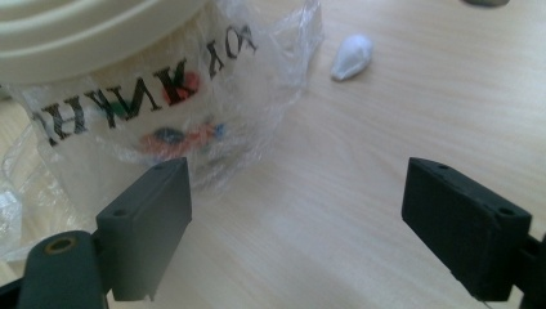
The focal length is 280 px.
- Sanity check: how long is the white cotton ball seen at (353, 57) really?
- 4.4 cm
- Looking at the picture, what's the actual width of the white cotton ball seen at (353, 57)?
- 3.0 cm
